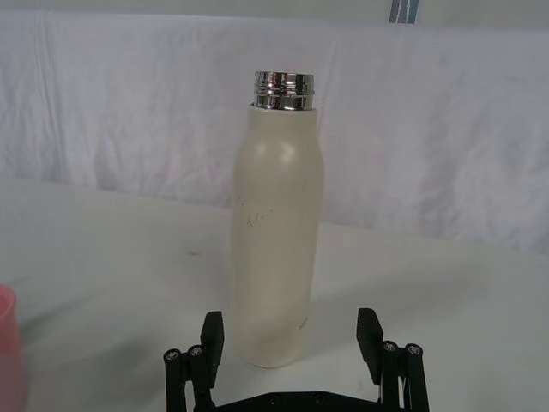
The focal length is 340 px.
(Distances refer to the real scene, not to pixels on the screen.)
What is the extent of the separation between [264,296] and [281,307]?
1.7 centimetres

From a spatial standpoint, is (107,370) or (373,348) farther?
(107,370)

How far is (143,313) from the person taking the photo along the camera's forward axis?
0.337 metres

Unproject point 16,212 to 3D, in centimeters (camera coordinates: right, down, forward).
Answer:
(-42.5, 0.2, 54.6)

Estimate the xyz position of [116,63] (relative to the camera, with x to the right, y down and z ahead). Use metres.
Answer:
(-0.291, -0.266, 0.605)

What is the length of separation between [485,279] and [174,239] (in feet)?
1.391

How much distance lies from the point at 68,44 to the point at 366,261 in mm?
645

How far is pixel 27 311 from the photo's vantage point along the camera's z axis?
330 millimetres

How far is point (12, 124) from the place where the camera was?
0.691m

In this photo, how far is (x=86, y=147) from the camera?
676 mm

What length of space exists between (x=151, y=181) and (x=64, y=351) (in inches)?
17.01

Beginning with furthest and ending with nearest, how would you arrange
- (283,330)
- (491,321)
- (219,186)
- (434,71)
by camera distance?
1. (219,186)
2. (434,71)
3. (491,321)
4. (283,330)

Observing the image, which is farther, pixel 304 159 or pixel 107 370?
pixel 107 370

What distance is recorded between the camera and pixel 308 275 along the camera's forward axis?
26.3 cm

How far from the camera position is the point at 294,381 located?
0.269 m

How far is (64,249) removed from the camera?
0.445 metres

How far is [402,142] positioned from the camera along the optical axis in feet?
1.806

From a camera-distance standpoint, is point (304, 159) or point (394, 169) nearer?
point (304, 159)

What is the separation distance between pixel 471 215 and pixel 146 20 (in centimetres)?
64.9

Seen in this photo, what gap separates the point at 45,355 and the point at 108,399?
0.263ft

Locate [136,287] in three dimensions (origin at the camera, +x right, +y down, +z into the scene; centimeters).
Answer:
(-15.7, 8.5, 37.6)

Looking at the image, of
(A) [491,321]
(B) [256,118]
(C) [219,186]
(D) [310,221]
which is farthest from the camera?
(C) [219,186]

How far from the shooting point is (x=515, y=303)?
1.263ft
